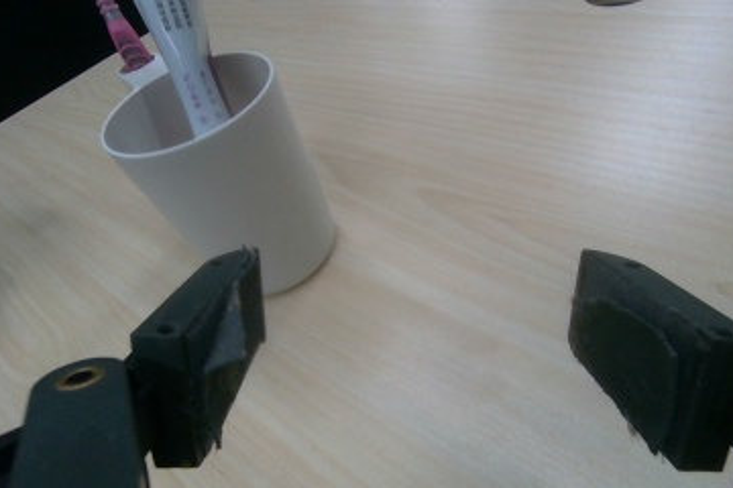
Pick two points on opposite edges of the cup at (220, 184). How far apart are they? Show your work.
Actual span ≈ 7.0 cm
Opposite edges: (175, 227), (293, 117)
Span in the image = √((293 - 175)² + (227 - 117)²) = 161 px
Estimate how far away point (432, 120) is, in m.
0.298
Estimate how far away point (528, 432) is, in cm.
15.8
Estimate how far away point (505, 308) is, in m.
0.193
